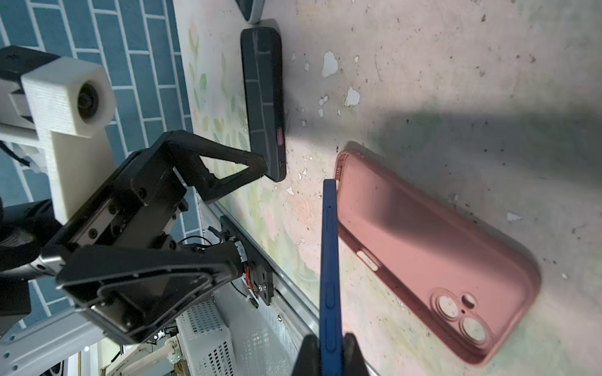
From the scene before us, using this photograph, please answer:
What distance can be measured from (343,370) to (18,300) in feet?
0.785

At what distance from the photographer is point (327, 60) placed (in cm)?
22.5

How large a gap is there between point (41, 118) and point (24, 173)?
57.7cm

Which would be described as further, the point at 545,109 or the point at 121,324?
the point at 121,324

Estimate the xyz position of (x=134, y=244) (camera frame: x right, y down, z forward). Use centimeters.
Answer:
(-10.6, 3.4, 19.4)

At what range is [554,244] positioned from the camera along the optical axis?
12.1 centimetres

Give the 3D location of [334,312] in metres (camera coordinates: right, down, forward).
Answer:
(0.011, 0.037, 0.090)

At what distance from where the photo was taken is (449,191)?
0.160m

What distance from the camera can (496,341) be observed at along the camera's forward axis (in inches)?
6.04

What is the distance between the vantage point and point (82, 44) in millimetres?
557

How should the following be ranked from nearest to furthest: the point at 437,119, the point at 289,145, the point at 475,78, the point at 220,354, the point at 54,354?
1. the point at 475,78
2. the point at 437,119
3. the point at 289,145
4. the point at 54,354
5. the point at 220,354

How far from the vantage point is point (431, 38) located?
0.150 meters

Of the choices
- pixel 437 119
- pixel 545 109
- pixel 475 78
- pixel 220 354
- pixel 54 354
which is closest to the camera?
pixel 545 109

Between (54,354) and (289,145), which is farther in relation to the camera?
(54,354)

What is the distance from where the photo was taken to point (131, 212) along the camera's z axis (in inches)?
7.74

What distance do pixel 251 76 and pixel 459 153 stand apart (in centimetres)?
24.2

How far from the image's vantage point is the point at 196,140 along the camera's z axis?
22.0cm

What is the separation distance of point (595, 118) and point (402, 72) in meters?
0.096

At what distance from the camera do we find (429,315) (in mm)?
189

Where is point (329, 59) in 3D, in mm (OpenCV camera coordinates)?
(24, -96, 224)

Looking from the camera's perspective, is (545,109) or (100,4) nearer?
(545,109)

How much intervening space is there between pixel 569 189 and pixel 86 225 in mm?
242

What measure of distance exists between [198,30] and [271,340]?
0.497 metres
